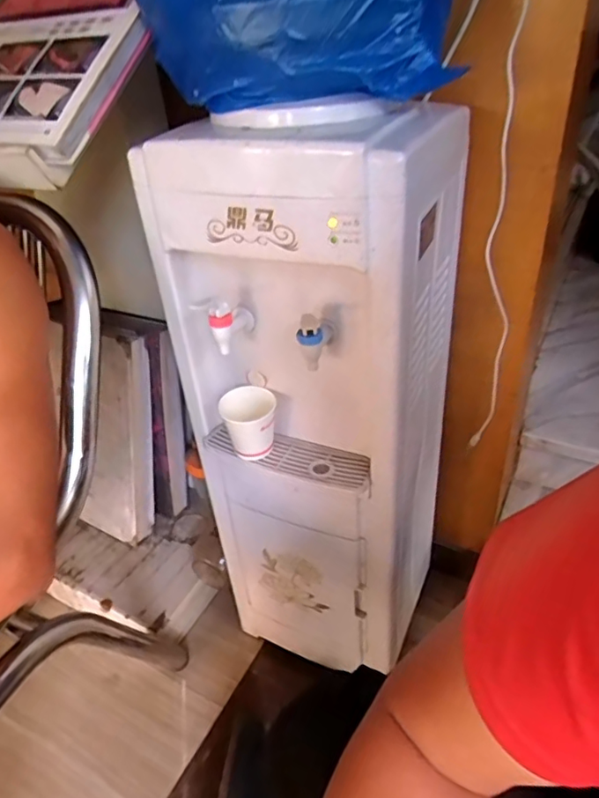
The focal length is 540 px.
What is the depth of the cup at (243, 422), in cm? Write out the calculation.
Opposite edges: (247, 385), (247, 460)
True size ~ 9.2 cm
Apparent size = 460 - 385 = 75 px
Depth = focal length * true size / apparent size = 540 * 9.2 / 75 = 66.2 cm
